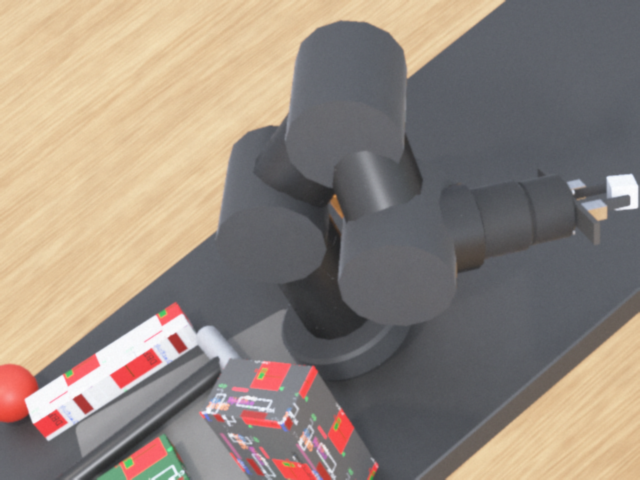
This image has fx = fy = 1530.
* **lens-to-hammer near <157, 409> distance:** 165 centimetres
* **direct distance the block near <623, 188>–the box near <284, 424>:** 40 centimetres
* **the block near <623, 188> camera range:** 146 centimetres
